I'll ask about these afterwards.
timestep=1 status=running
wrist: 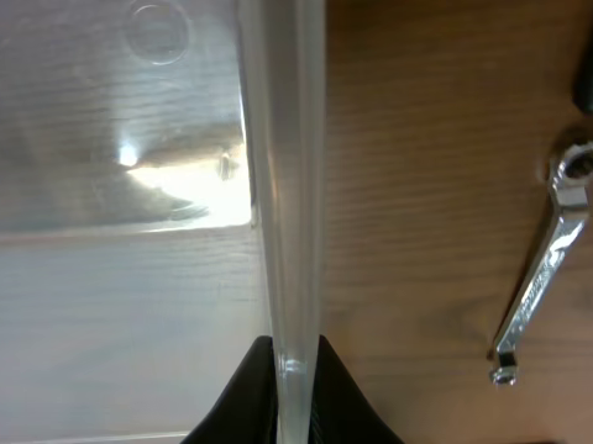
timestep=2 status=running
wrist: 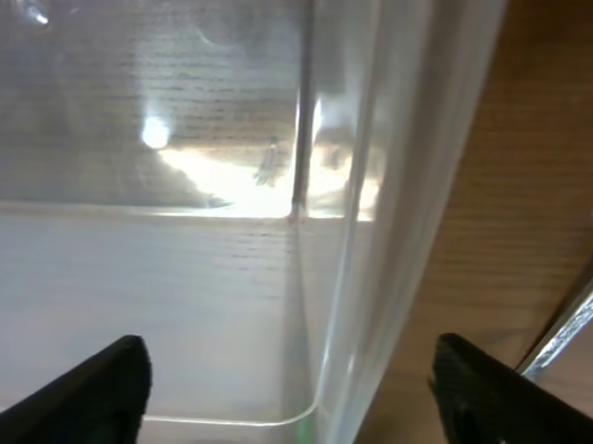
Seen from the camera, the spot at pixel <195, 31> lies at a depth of 12.7 cm.
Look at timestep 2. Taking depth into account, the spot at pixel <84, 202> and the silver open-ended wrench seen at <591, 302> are 22.9 cm apart.
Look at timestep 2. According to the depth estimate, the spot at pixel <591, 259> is 18.1 cm from the camera.
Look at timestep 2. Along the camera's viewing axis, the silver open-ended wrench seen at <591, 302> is 18.3 cm out.
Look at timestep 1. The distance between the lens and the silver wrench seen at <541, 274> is 19.2 cm.
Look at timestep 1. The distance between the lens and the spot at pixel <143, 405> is 26.4 cm.
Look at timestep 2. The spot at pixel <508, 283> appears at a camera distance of 19.3 cm.
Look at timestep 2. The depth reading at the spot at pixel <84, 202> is 17.0 cm.
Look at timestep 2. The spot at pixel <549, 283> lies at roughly 19.3 cm from the camera.
